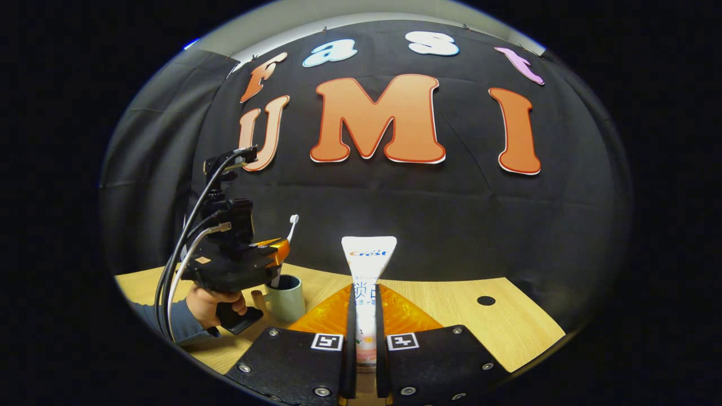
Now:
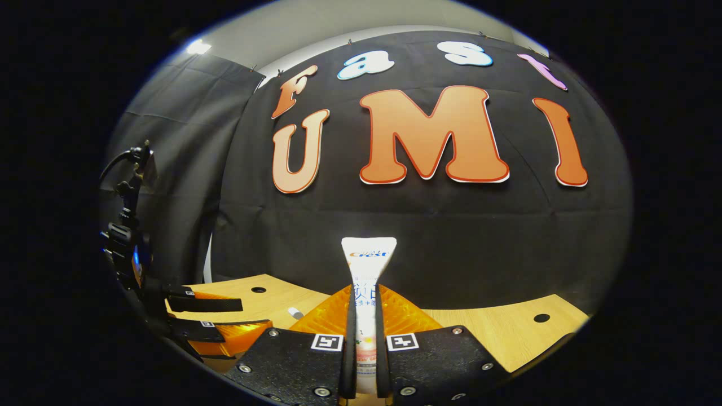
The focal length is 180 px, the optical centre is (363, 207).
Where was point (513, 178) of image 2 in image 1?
[449, 161]
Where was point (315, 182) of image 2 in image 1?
[274, 161]
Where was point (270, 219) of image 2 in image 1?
[236, 196]
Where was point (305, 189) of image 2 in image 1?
[265, 167]
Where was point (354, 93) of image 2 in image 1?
[314, 80]
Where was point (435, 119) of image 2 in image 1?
[380, 105]
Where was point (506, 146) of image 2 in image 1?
[446, 131]
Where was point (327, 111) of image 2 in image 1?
[287, 97]
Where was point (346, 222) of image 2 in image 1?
[300, 196]
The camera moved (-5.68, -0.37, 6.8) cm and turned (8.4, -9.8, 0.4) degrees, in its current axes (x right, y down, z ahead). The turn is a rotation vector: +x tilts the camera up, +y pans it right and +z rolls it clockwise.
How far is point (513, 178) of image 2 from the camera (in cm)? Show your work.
In image 1: (449, 161)
Lens distortion: too large to triangulate
Depth ≈ 28.4 cm
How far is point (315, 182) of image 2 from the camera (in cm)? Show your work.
In image 1: (274, 161)
Lens distortion: too large to triangulate
Depth ≈ 51.7 cm
